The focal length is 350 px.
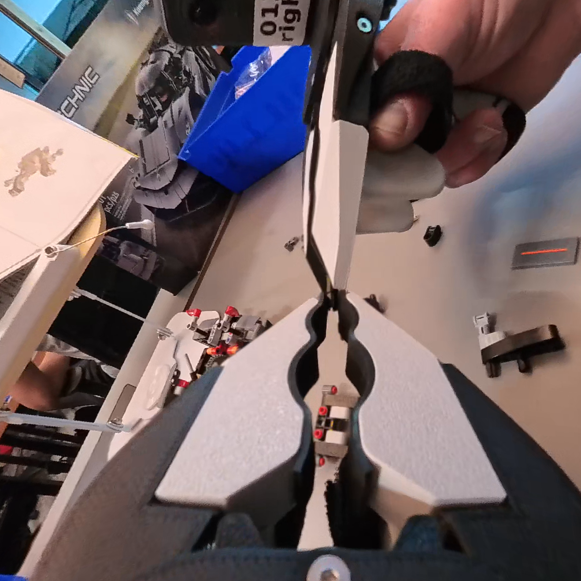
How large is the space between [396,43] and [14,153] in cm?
42.1

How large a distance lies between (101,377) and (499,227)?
1.37 m

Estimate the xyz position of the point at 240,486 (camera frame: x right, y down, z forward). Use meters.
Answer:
(-0.009, 0.036, 0.062)

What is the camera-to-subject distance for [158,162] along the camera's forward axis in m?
0.59

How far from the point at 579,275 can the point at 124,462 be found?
0.707ft

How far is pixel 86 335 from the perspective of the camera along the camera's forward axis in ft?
3.58

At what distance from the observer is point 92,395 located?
3.926ft

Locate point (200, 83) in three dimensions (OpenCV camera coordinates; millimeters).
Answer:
(-139, -333, 663)

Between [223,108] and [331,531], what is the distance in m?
0.67

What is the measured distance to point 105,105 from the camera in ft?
1.82

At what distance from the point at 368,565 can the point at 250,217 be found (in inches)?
20.88

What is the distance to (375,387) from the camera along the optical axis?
3.26 inches

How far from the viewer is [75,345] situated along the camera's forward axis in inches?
41.02

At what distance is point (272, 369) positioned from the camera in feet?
0.30

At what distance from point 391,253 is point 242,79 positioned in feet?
1.70

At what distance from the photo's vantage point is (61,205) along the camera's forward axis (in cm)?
40.5

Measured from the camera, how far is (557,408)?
0.484 ft

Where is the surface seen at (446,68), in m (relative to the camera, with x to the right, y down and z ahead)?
(0.065, -0.088, 0.150)
